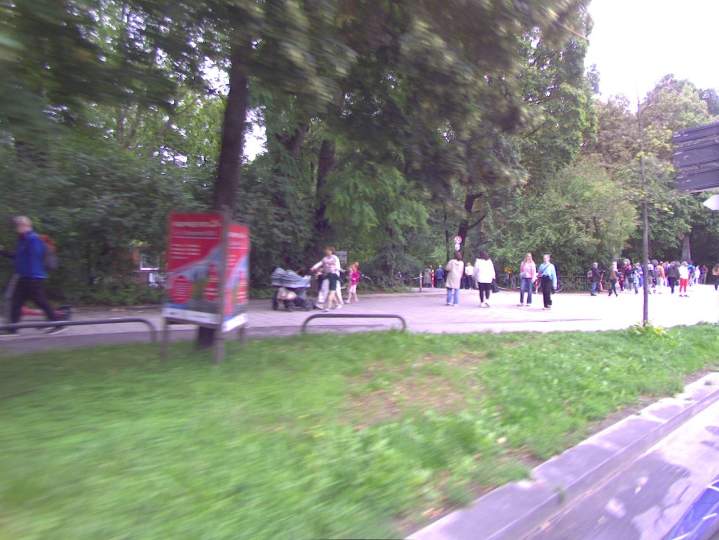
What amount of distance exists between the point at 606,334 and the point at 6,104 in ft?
29.3

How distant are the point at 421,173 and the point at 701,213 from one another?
43326mm

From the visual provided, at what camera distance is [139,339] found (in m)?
6.88

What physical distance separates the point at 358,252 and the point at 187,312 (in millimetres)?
29778

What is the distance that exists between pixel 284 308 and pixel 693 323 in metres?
10.1

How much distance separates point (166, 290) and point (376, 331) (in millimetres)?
3253

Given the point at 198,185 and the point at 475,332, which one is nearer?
the point at 475,332

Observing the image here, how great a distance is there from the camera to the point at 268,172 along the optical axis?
12074 mm

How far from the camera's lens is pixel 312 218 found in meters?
15.3

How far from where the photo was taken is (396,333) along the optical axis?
7.28 m

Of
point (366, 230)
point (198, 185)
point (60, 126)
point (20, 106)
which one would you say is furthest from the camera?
point (366, 230)

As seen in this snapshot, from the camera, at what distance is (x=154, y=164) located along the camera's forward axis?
40.0 feet

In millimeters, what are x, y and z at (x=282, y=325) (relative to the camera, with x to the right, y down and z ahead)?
(-1493, 1030, 8690)

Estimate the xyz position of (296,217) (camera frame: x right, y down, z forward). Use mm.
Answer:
(-1831, -1463, 12934)

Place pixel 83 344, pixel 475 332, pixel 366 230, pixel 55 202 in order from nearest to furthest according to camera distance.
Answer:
1. pixel 83 344
2. pixel 475 332
3. pixel 55 202
4. pixel 366 230

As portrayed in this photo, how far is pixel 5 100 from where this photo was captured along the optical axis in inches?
115

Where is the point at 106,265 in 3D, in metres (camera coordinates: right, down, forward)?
(-5.97, -0.10, 10.57)

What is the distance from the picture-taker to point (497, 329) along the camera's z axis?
8991 millimetres

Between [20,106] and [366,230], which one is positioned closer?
[20,106]

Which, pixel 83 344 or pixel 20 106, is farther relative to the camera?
pixel 83 344

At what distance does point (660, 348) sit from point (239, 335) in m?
6.63

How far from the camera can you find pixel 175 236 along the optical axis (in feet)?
17.5

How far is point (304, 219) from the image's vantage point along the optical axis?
1298cm
